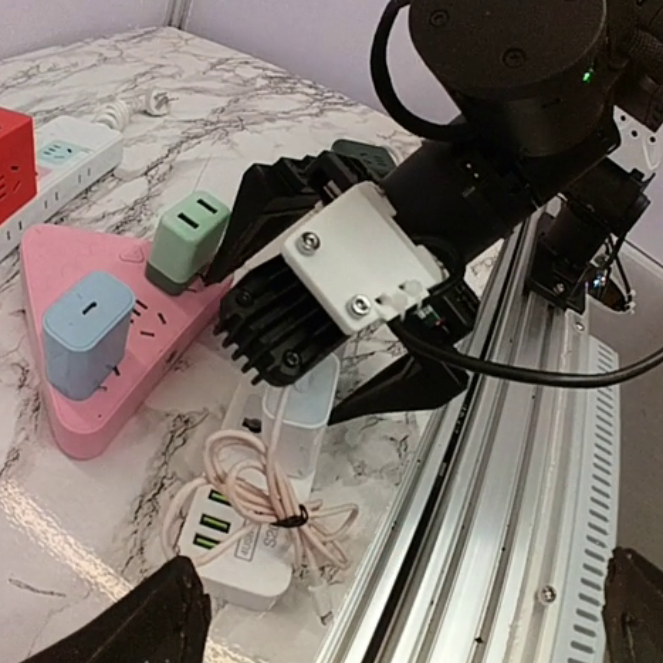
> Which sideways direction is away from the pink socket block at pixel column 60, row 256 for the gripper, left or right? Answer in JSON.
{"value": "right"}
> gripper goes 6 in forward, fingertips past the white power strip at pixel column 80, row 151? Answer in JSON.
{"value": false}
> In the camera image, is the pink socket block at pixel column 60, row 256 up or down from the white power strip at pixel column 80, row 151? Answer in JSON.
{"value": "down"}
